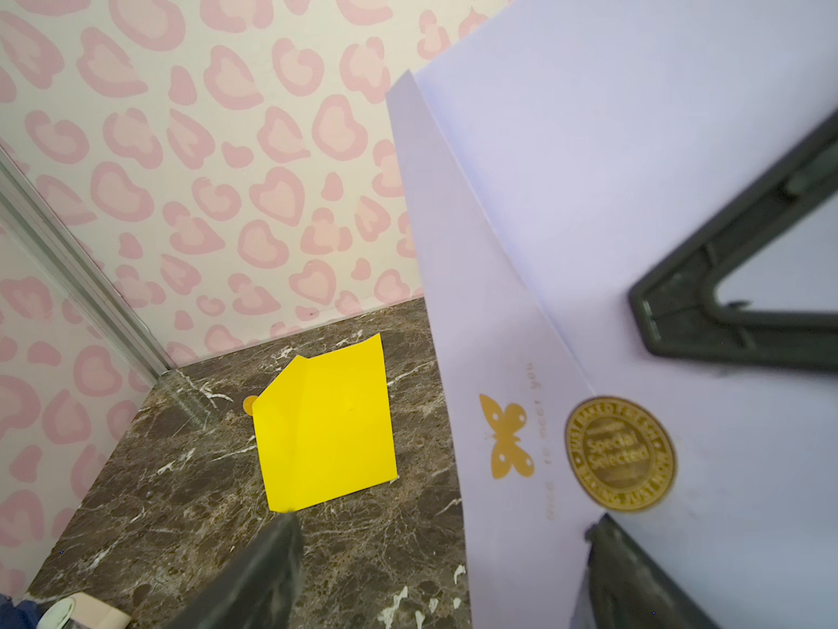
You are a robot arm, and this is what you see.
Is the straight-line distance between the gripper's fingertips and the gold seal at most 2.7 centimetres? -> no
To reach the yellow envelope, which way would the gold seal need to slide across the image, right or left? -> left
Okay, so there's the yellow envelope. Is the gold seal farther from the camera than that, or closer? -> closer
